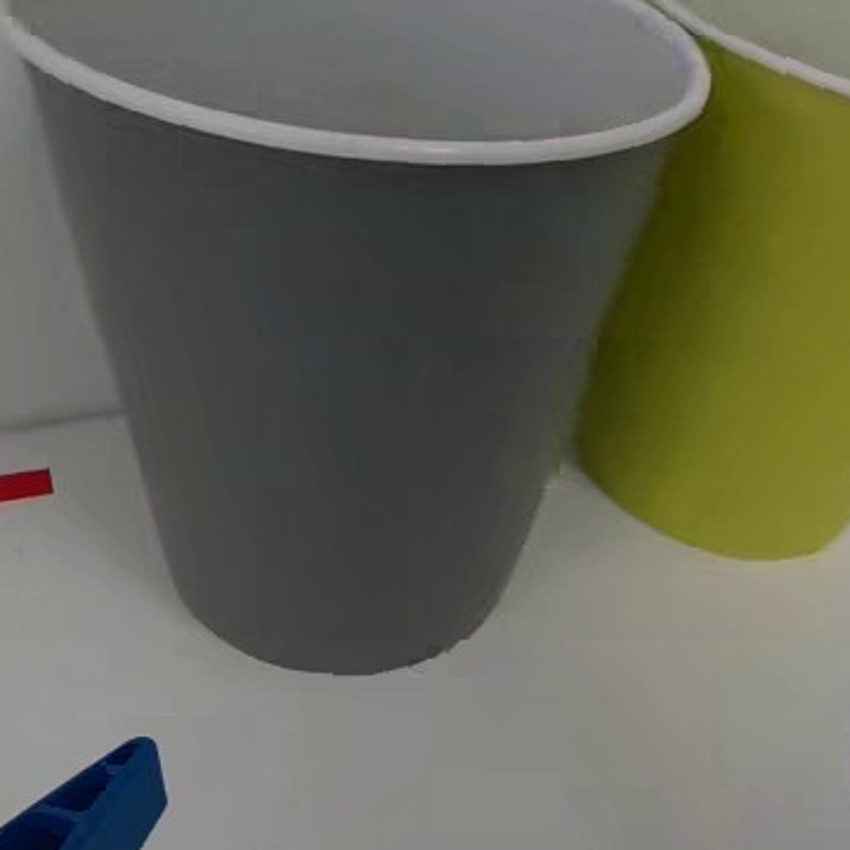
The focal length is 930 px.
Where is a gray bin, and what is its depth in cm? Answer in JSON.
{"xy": [345, 270], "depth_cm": 23.2}
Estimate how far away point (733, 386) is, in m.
0.395
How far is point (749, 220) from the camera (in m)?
0.346
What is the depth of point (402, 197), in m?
0.215
